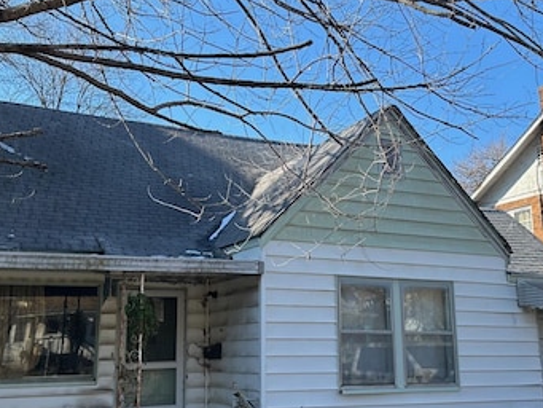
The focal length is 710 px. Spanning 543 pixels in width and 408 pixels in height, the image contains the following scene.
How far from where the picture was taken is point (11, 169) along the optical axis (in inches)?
388

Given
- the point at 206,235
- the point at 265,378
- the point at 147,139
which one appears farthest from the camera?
the point at 147,139

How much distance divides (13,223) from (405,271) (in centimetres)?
512

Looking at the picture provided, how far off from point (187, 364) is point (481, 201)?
16.4 meters

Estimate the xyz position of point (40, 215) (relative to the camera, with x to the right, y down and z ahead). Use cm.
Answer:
(-295, 16, 905)

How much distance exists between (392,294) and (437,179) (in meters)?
1.88

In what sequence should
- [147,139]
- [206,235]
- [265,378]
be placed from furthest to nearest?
[147,139] → [206,235] → [265,378]

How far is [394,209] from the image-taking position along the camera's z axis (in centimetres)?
968

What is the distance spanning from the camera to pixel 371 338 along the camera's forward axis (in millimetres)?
9257

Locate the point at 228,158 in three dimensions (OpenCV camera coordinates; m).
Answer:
(-0.75, -0.79, 12.43)

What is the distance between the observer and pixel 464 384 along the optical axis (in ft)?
31.7

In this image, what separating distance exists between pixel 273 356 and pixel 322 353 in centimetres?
69

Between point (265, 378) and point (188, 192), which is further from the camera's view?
point (188, 192)

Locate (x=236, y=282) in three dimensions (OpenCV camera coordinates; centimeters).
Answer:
(-46, 103, 921)

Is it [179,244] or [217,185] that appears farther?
[217,185]

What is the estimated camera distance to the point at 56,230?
8.84 m

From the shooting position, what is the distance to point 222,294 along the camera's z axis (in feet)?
31.7

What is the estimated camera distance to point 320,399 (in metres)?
8.65

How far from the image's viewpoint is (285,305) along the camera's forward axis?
8679 mm

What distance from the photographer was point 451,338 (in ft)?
32.0

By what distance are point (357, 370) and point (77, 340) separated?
3618 millimetres

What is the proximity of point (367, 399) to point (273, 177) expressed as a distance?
3.59 meters
